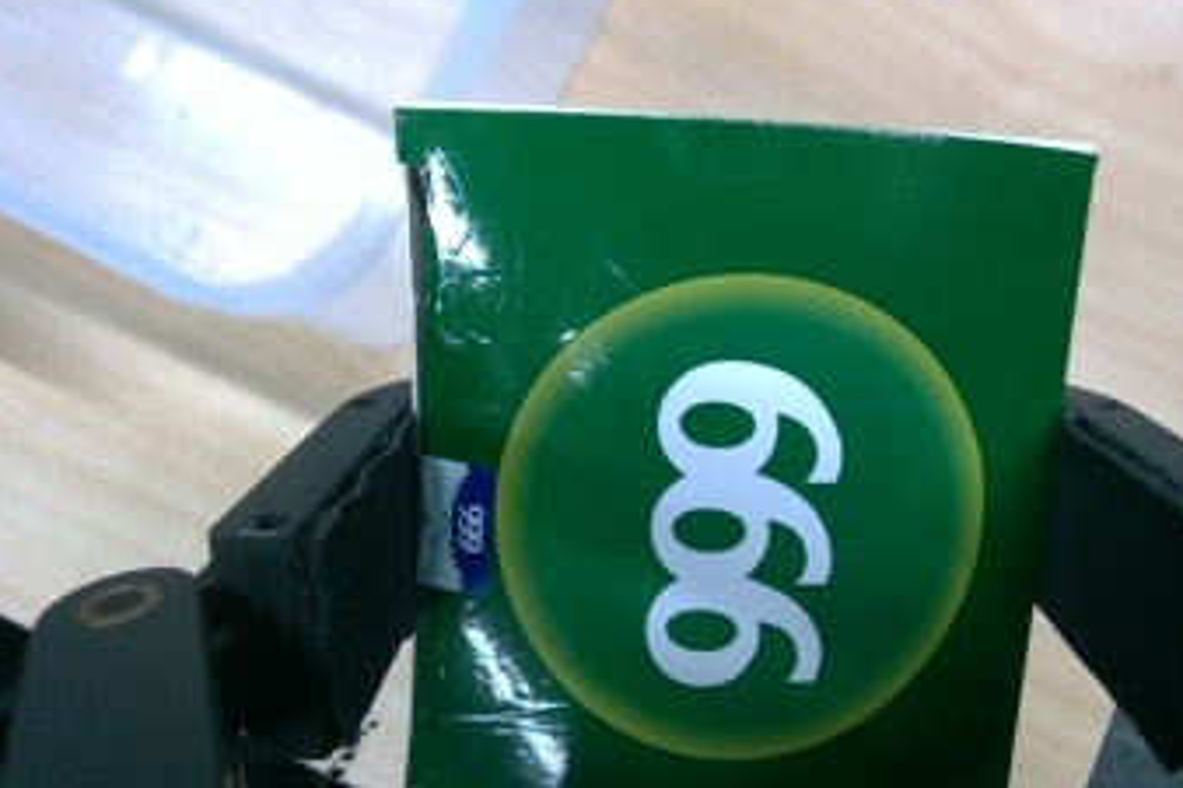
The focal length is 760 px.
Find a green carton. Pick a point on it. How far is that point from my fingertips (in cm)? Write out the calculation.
Where the fingertips would meet: pixel (712, 429), depth ~ 11.2 cm
Green carton: pixel (743, 309), depth ~ 8.1 cm
Forward = object depth - fingertip depth = 8.1 - 11.2 = -3.1 cm
Right of the fingertips ~ 0.1 cm
Down from the fingertips ~ -1.5 cm
Distance = sqrt(forward**2 + right**2 + down**2) = sqrt((-3.1)**2 + 0.1**2 + (-1.5)**2) = 3.4 cm
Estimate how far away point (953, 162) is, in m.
0.079
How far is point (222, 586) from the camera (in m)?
0.064
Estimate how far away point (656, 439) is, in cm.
8.3
